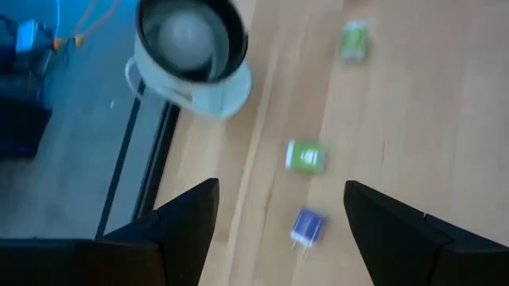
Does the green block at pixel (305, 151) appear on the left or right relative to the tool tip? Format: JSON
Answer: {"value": "right"}
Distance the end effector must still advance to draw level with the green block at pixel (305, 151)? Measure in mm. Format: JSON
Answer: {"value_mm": 175}
